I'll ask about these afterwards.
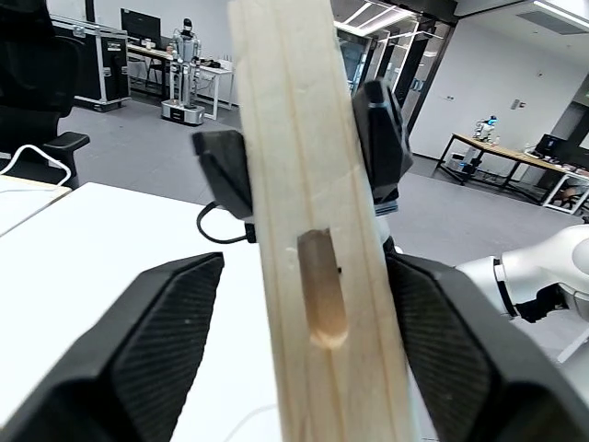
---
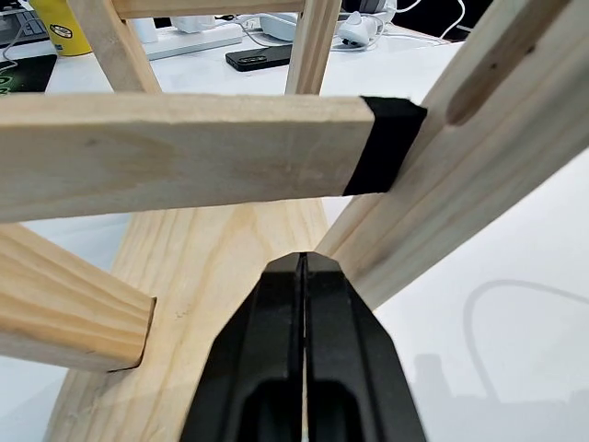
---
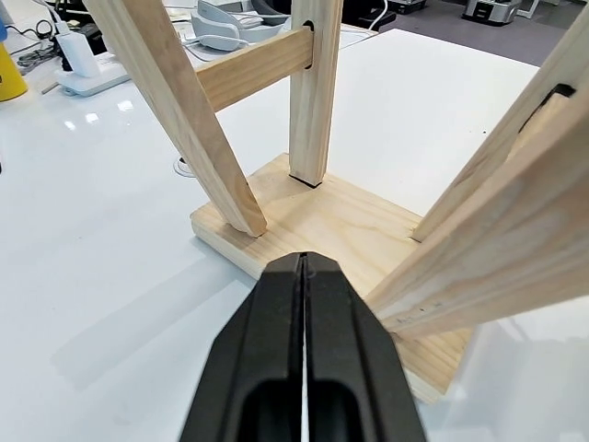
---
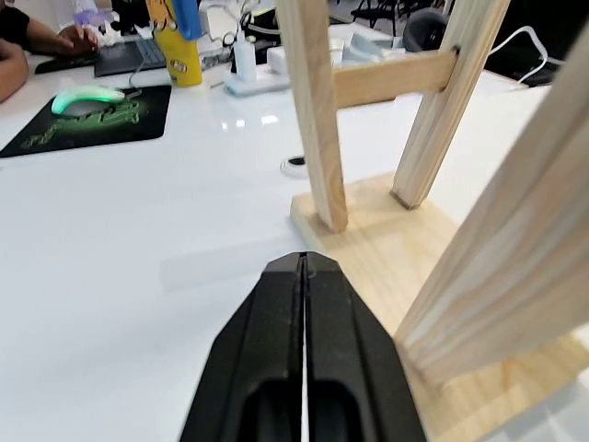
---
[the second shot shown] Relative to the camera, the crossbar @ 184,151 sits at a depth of 58 millimeters.
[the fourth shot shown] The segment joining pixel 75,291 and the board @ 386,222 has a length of 288 millimeters.
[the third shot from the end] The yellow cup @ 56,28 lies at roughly 486 millimeters from the camera.
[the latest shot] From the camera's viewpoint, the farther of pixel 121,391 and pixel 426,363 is pixel 121,391.
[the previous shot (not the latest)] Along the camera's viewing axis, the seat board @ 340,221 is 228 millimeters out.
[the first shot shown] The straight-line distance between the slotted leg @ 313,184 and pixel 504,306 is 343 millimeters.
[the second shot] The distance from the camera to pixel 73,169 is 56 millimeters.
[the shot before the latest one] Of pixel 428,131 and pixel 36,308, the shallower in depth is pixel 36,308.
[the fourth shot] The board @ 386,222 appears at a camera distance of 268 millimeters.
